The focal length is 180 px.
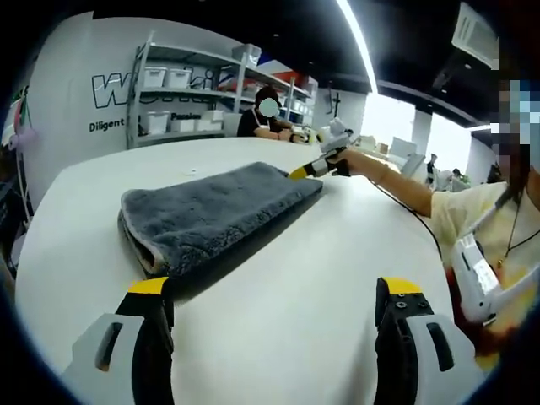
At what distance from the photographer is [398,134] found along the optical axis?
171.36 inches

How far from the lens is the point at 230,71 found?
8.148 feet

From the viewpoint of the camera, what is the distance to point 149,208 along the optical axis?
18.5 centimetres

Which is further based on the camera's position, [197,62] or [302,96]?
[302,96]

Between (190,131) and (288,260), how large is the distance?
7.684 ft

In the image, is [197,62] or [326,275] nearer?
[326,275]

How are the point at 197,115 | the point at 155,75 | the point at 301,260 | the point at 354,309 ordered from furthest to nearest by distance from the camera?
1. the point at 197,115
2. the point at 155,75
3. the point at 301,260
4. the point at 354,309

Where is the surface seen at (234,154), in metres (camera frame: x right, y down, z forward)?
(-0.151, -0.184, 0.667)

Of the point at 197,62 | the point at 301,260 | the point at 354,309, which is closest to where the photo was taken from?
the point at 354,309

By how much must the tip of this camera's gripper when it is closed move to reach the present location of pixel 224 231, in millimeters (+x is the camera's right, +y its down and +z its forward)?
(-43, -23, 40)

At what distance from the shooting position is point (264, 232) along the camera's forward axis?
0.241m

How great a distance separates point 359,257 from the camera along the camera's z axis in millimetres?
209

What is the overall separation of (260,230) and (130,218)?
17.0cm

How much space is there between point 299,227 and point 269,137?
1.276 metres

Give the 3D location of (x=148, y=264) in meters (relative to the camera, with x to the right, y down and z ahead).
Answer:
(-0.103, 0.051, 0.114)

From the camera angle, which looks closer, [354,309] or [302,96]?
[354,309]

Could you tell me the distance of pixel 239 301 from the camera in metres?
0.138

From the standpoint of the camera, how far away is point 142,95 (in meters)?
1.492

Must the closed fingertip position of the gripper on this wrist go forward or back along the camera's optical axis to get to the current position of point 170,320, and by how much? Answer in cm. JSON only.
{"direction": "back", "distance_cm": 5.2}

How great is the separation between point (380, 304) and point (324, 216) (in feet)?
0.741

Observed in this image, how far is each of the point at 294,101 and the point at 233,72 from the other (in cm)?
158.5

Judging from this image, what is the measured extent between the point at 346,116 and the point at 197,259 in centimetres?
633.4

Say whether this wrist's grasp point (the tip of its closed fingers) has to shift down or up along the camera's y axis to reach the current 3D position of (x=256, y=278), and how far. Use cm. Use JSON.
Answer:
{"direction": "down", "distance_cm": 2.5}

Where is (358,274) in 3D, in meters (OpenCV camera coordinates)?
(0.100, 0.085, 0.181)

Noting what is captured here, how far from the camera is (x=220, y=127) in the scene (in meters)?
2.360

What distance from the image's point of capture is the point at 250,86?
2.813 m

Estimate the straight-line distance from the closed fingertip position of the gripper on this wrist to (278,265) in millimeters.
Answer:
66
